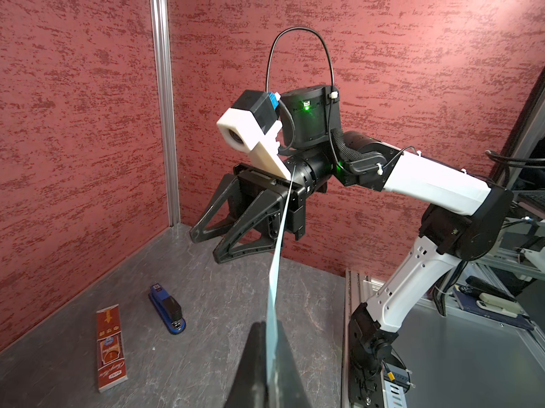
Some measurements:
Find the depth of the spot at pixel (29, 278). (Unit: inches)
21

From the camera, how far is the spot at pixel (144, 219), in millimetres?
843

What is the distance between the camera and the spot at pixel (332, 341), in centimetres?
61

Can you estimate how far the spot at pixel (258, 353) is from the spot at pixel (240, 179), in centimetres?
20

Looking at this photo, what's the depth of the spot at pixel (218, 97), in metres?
0.76

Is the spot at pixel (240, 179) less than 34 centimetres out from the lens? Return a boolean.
true

